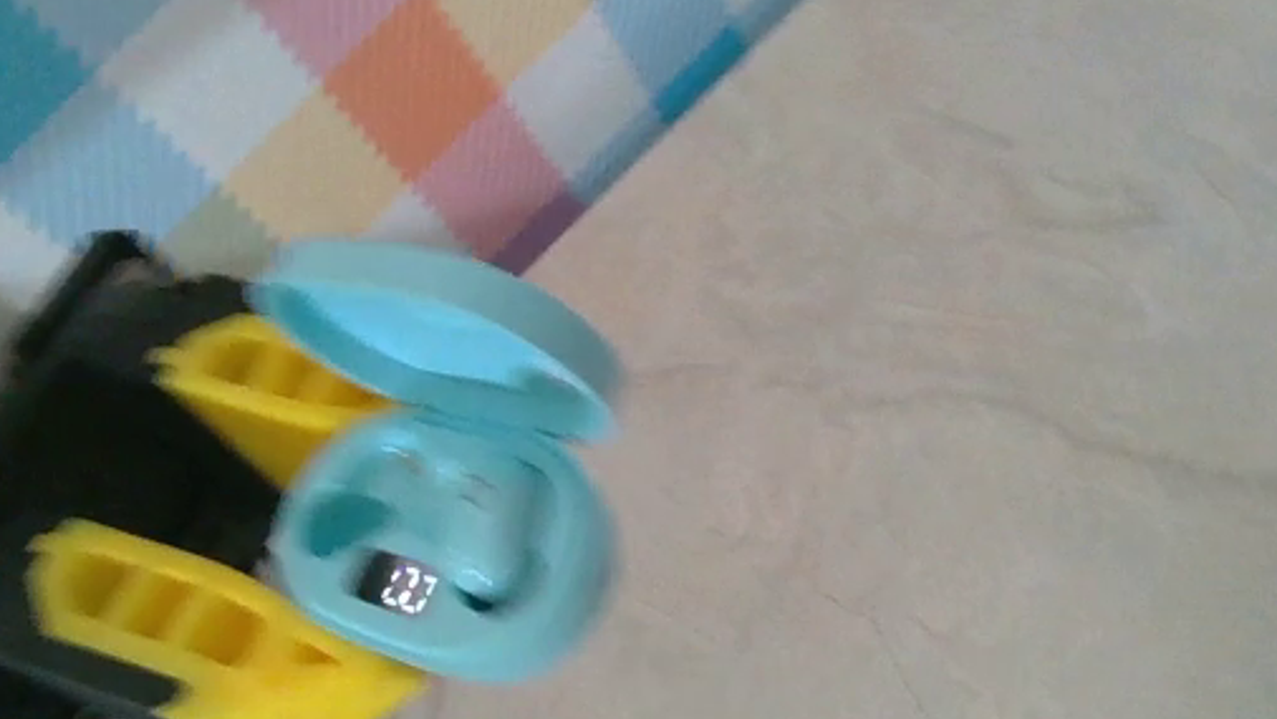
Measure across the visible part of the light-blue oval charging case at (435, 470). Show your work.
Actual span: about 6.0 cm
Endpoints: (435, 251), (435, 672)
Apparent span = 672 - 251 = 421 px
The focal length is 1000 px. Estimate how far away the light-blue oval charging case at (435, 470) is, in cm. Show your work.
Depth = focal length * actual span / apparent span = 1000 * 6.0 / 421 = 14.3 cm
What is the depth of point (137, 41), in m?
0.536
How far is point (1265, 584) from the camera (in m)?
0.365
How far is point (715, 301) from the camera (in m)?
0.576
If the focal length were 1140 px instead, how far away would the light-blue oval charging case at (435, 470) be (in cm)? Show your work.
Depth = focal length * actual span / apparent span = 1140 * 6.0 / 421 = 16.2 cm
